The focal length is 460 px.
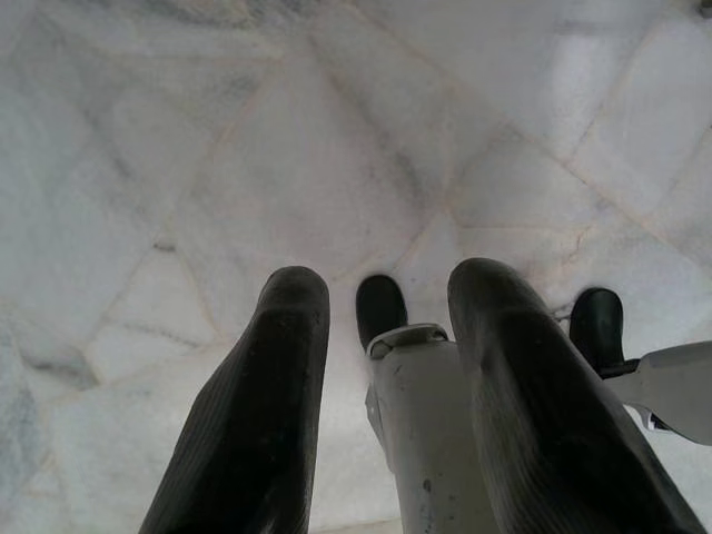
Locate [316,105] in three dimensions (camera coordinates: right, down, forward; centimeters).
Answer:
(-6.3, -23.2, 65.6)

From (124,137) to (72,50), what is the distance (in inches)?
5.94

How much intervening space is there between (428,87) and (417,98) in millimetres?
23

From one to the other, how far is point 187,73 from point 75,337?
1.396 feet

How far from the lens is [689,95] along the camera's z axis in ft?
2.141

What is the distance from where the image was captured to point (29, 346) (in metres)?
0.676

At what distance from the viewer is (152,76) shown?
661 millimetres

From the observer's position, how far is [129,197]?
0.656 meters

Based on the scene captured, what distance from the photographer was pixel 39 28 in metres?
0.661

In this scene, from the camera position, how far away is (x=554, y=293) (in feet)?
2.150

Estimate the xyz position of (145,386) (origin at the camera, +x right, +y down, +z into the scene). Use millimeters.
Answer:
(-322, 182, 676)

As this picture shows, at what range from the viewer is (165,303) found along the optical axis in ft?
2.184

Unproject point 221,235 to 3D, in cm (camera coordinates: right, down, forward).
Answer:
(-19.9, -4.3, 65.6)

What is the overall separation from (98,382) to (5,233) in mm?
261

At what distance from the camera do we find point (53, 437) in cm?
68.7

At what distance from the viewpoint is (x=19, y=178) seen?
26.46 inches

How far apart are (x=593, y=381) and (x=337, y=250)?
59.2cm

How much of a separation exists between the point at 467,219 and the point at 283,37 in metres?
0.375
